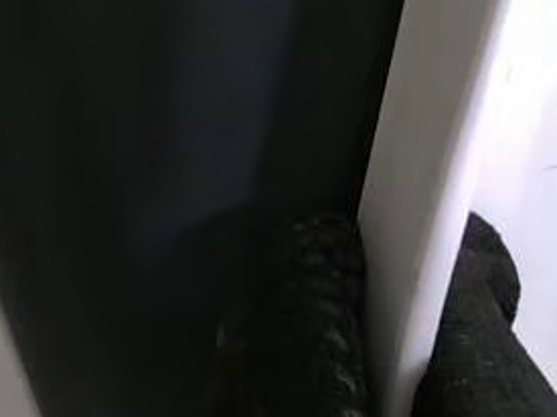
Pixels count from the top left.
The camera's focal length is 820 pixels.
The scene depth at the surface at (398,177) is 7.5 centimeters.
The surface at (398,385) is at a depth of 7.0 centimeters.
Going straight from the surface at (398,177) to the surface at (420,233) covers 0.9 centimeters.
The camera's distance to the surface at (489,357) comes out to 6.5 centimeters.
The camera's distance to the surface at (381,260) comes out to 7.5 centimeters.
Of the surface at (420,233) and the surface at (179,241), the shallower in depth is the surface at (420,233).
The photo places the surface at (462,160) at a depth of 6.5 centimeters.
